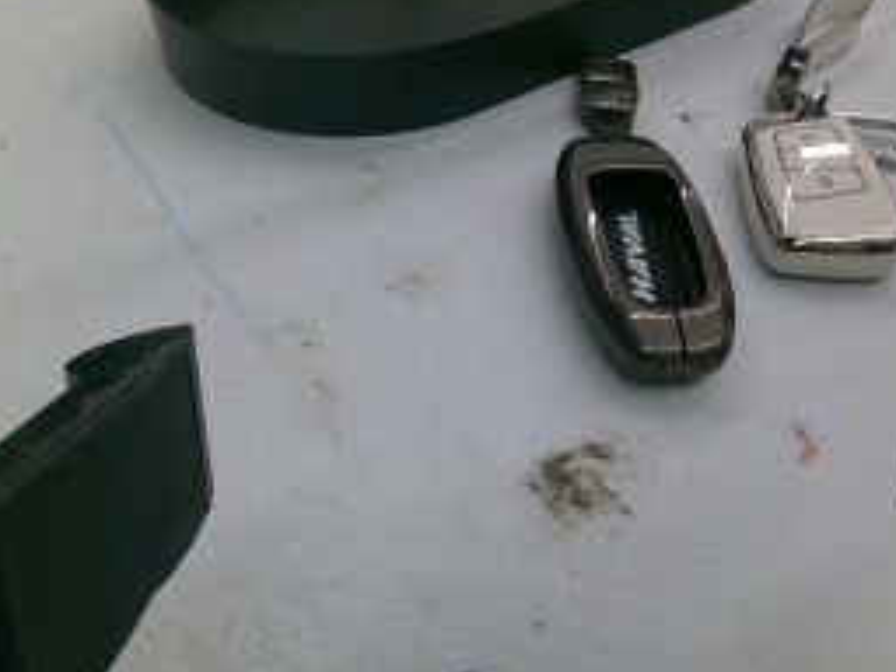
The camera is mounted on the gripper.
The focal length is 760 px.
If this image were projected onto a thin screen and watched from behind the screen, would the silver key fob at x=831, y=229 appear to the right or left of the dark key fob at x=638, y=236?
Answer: left
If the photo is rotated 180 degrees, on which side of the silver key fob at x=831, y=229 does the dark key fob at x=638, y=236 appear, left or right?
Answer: right
